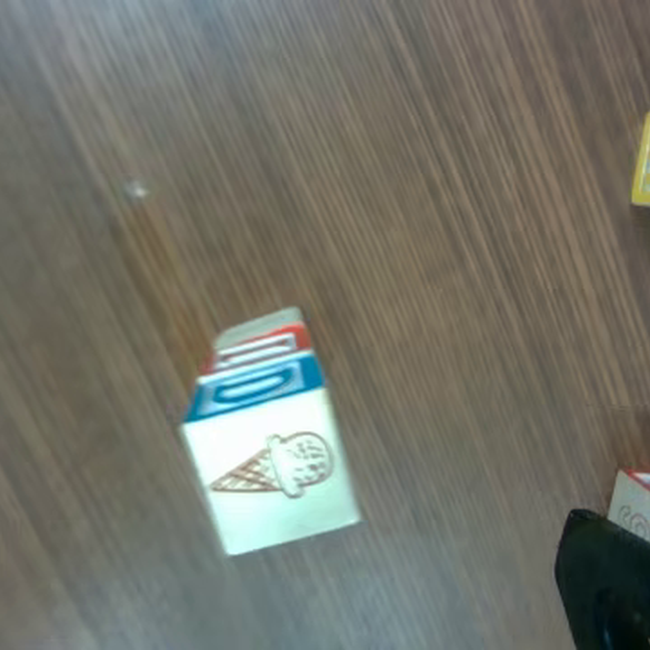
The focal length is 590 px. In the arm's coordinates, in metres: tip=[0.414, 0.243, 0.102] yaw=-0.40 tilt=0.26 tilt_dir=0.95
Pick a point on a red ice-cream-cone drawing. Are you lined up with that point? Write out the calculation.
Red ice-cream-cone drawing: at (291, 466)
Going straight down, the gripper lands at: (269, 480)
Error right in the image ≈ 0.004 m
Error up in the image ≈ 0.003 m
Image right, in the arm's axes = (cos(yaw), sin(yaw)) = (cos(-0.40), sin(-0.40)) = (0.921, -0.389)
Image up, in the arm's axes = (-sin(yaw), cos(yaw)) = (0.389, 0.921)
Move = error right × image right + error up × image up = 0.004 × (0.921, -0.389) + 0.003 × (0.389, 0.921) = (0.005, 0.001) m
New position = tip + move = (0.414, 0.243) + (0.005, 0.001) = (0.419, 0.244) m
Length of the move = √(0.005² + 0.001²) = 0.005 m
Lined up (within 0.02 m)? 0.005 < 0.02, so yes
